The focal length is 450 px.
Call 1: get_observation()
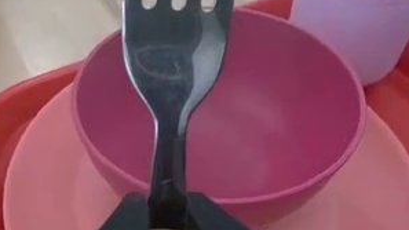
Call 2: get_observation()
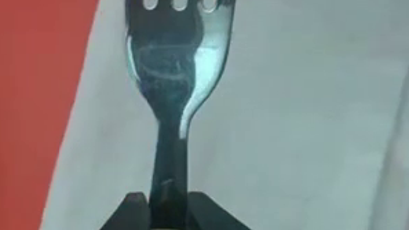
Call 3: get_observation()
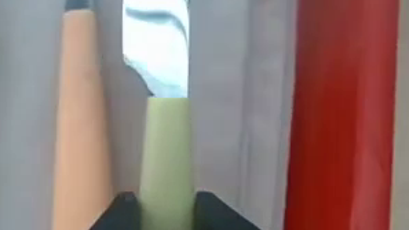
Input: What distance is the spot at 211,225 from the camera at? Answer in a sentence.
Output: The camera is 86 millimeters from the spot at 211,225.
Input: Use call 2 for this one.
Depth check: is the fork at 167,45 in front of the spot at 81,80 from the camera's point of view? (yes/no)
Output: Yes.
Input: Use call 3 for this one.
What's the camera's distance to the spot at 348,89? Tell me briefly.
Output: Maybe 129 millimeters.
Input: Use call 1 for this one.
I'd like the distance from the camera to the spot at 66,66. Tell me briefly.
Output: About 338 millimeters.
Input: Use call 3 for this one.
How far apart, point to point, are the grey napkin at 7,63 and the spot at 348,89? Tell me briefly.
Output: Best guess: 98 millimeters.
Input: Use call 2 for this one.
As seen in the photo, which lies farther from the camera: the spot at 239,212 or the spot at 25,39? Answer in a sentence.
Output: The spot at 25,39 is the farther one.
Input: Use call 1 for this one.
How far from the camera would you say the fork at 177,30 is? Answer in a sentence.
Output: It's 109 millimeters away.
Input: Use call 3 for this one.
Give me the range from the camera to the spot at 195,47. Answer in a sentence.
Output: It's roughly 131 millimeters from the lens.
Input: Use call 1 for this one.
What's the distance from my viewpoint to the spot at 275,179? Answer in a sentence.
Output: I'd estimate 268 millimeters.
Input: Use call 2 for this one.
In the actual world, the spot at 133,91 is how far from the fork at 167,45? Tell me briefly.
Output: ~57 millimeters
